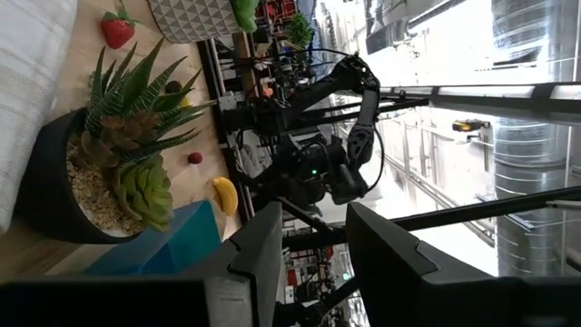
Measure the spot at (x=449, y=170) to the spot at (x=339, y=34), straight line. Answer in feet. Round it.
8
From the viewpoint of this shot, is the spot at (x=419, y=38) under 6 ft away? Answer yes or no.
No.
What depth would a depth sensor at the camera report for the spot at (x=339, y=34) in feet? Round it.
14
Need the closer of the spot at (x=263, y=311) and the spot at (x=494, y=37) to the camera.
spot at (x=263, y=311)
